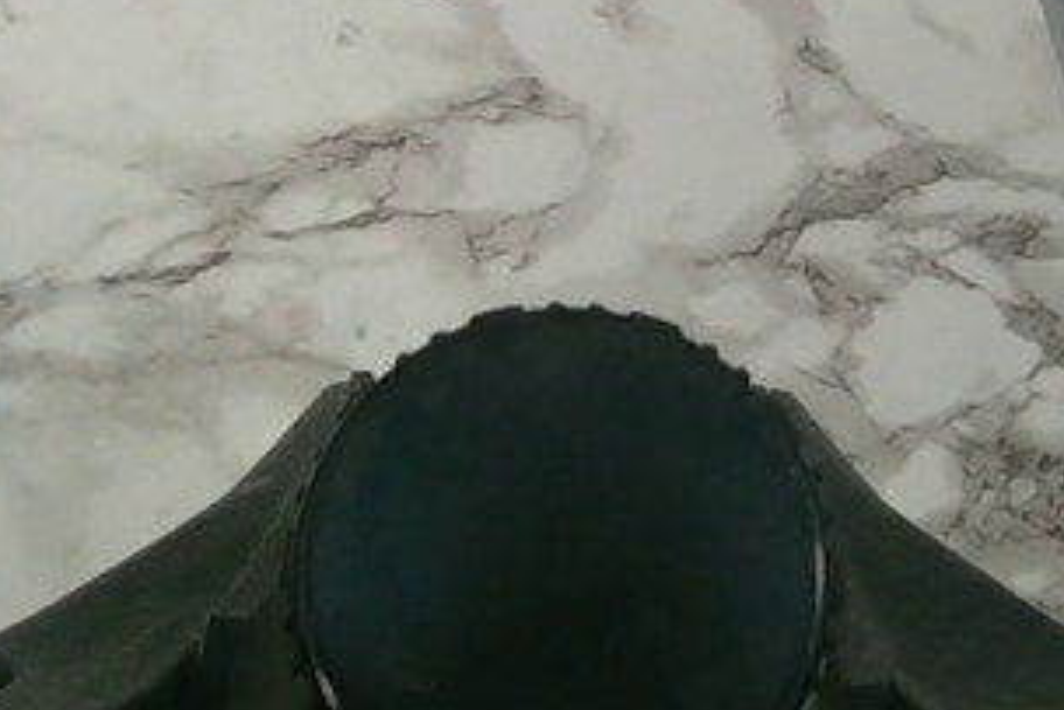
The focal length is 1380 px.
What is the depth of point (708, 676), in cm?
8.8
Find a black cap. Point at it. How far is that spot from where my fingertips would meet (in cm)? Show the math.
Where the fingertips would meet: at (583, 424), depth ≈ 14.9 cm
Black cap: at (561, 575), depth ≈ 9.1 cm
Forward = object depth - fingertip depth = 9.1 - 14.9 = -5.8 cm
Right of the fingertips ≈ 0.1 cm
Down from the fingertips ≈ 0.2 cm
Total distance = sqrt(forward^2 + right^2 + down^2) = sqrt((-5.8)^2 + 0.1^2 + 0.2^2) = 5.8 cm
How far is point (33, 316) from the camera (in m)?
0.318
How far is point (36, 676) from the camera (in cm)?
7.6
